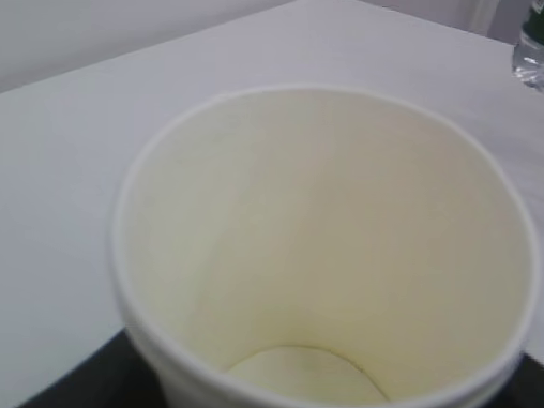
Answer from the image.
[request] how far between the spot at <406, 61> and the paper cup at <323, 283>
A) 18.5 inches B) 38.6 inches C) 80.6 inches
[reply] A) 18.5 inches
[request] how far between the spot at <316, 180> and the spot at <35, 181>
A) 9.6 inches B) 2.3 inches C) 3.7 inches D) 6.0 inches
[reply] A) 9.6 inches
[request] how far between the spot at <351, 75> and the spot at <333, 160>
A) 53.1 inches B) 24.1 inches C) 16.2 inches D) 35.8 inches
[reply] C) 16.2 inches
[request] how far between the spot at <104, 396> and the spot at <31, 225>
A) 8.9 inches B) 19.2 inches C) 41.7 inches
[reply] A) 8.9 inches
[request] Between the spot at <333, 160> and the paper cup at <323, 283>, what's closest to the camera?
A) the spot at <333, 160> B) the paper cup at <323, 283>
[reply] A) the spot at <333, 160>
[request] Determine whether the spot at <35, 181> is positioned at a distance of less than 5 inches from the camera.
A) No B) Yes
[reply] A) No
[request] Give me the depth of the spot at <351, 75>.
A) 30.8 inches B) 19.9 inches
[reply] B) 19.9 inches
